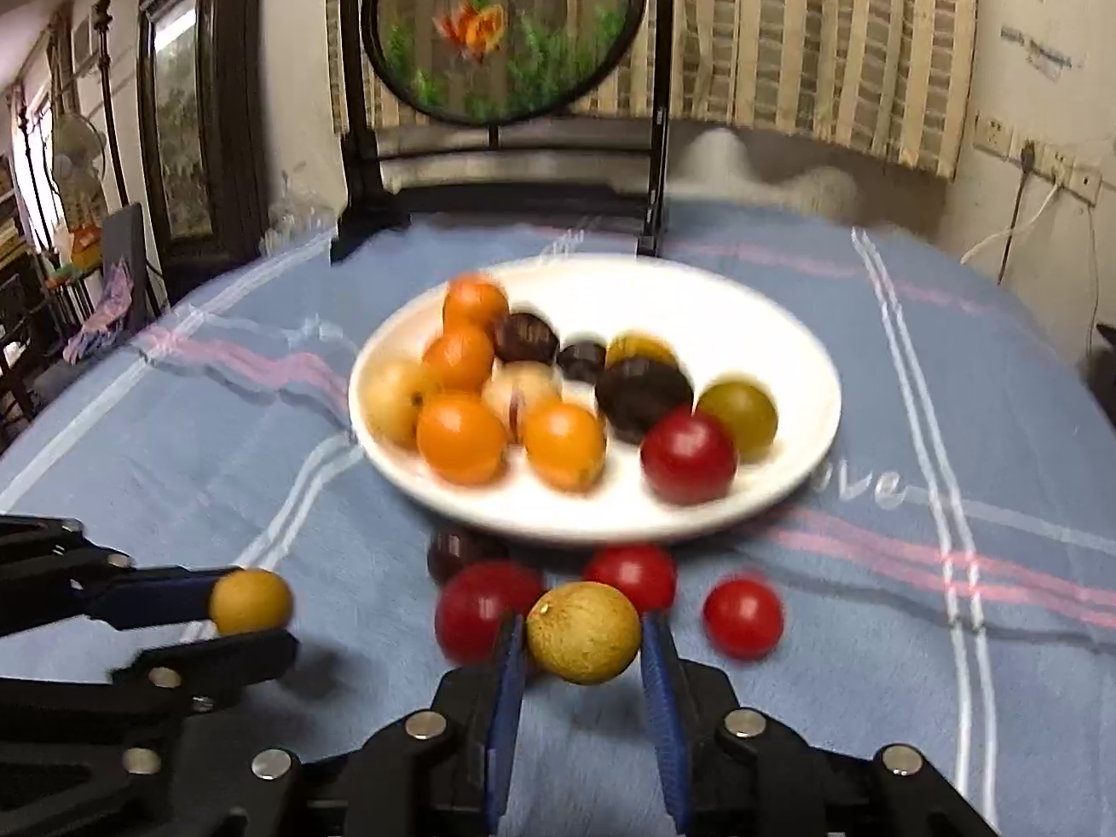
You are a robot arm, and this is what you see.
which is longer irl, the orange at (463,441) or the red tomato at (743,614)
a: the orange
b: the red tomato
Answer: a
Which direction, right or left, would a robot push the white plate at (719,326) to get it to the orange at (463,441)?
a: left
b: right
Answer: a
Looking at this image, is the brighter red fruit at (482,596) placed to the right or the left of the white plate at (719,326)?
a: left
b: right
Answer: a
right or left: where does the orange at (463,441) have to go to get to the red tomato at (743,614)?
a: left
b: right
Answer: b
